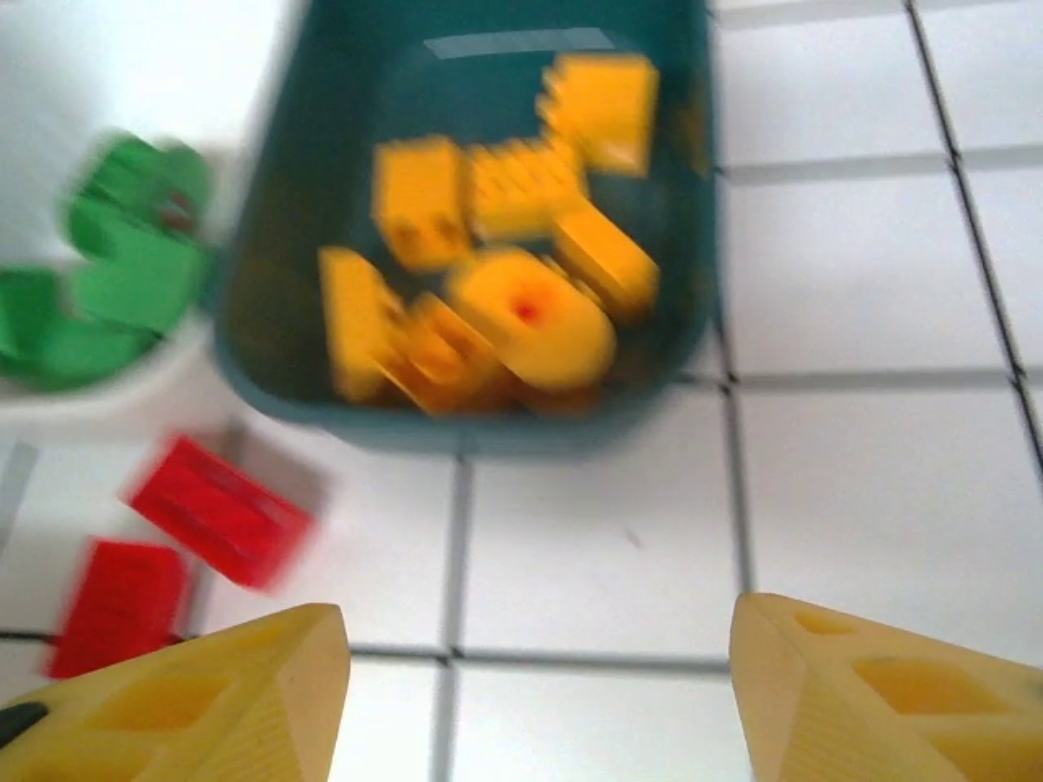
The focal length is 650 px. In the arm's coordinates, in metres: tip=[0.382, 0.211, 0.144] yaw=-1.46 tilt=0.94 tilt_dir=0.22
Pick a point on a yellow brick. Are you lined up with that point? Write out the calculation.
Yellow brick: pixel (418, 178)
Where the gripper would land if it went straight down: (597, 681)
Offset right in the picture ~ -0.056 m
Offset up in the picture ~ 0.183 m
Picture right, in the arm's axes = (cos(yaw), sin(yaw)) = (cos(-1.46), sin(-1.46)) = (0.111, -0.994)
Picture up, in the arm's axes = (-sin(yaw), cos(yaw)) = (0.994, 0.111)
Move = offset right * picture right + offset up * picture up = -0.056 * (0.111, -0.994) + 0.183 * (0.994, 0.111) = (0.176, 0.076) m
Target = tip + move = (0.382, 0.211) + (0.176, 0.076) = (0.558, 0.287) m
Length of the move = sqrt(0.176**2 + 0.076**2) = 0.192 m
Lined up (within 0.02 m)? 0.192 >= 0.02, so no
